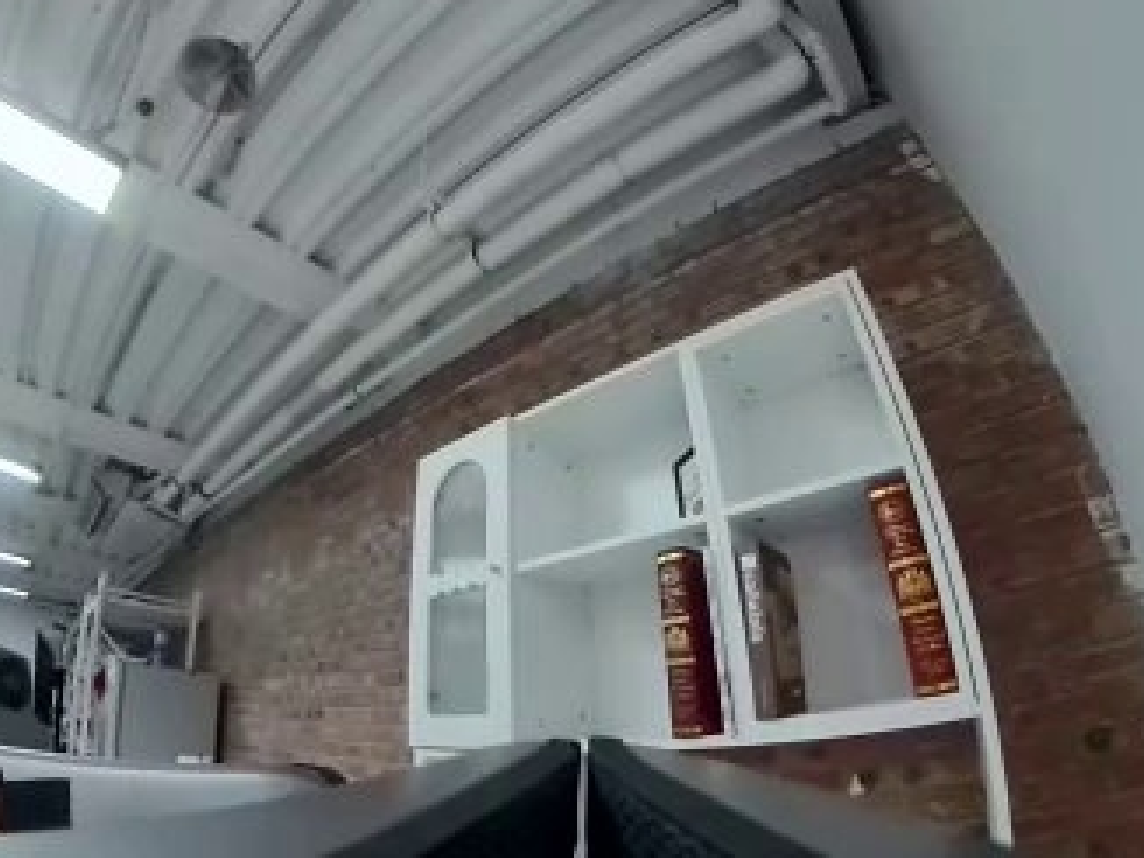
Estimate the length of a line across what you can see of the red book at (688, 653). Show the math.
Physical size ≈ 26.5 cm
Edges: (676, 552), (699, 736)
Apparent size = sqrt((699 - 676)^2 + (736 - 552)^2) = 185 px
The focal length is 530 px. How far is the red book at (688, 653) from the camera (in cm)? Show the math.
Depth = focal length * physical size / apparent size = 530 * 26.5 / 185 = 75.9 cm
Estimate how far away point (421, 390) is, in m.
1.937
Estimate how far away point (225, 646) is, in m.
2.506
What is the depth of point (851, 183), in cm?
112.4
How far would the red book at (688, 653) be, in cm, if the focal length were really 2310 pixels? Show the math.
Depth = focal length * physical size / apparent size = 2310 * 26.5 / 185 = 330.9 cm
